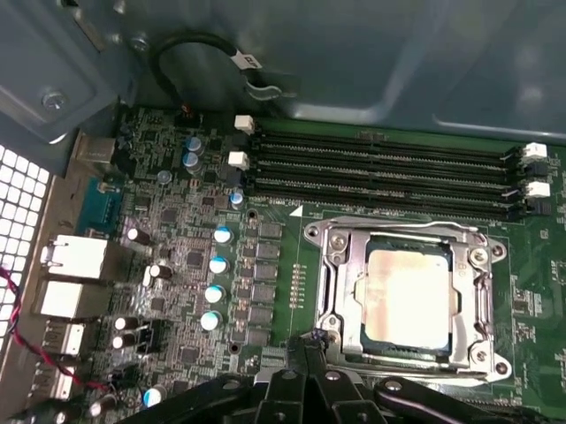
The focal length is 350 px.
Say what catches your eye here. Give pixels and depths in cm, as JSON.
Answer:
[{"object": "motherboard", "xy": [266, 266], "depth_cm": 17.1}, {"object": "cpu", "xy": [409, 296], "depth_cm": 16.5}]

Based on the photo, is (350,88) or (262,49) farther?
(350,88)

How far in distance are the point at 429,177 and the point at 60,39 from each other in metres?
0.173

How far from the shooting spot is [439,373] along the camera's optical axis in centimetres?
16.1

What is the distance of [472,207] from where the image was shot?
18.1 cm

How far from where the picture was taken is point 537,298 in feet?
0.566

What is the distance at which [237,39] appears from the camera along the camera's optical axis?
0.479ft

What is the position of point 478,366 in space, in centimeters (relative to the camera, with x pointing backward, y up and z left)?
(-16.0, -6.9, -9.1)

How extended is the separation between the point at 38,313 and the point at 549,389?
0.233 m

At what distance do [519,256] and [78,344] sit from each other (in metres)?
0.217

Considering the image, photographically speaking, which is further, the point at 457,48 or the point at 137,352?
the point at 137,352

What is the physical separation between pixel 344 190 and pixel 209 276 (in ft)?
0.271

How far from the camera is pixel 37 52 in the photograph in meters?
0.110

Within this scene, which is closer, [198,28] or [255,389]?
[255,389]

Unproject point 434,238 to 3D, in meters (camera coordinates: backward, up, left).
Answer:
(-0.175, -0.011, -0.077)

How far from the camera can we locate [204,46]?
14.9 cm

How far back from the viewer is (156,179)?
0.622 ft

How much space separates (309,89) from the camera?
17.7 cm
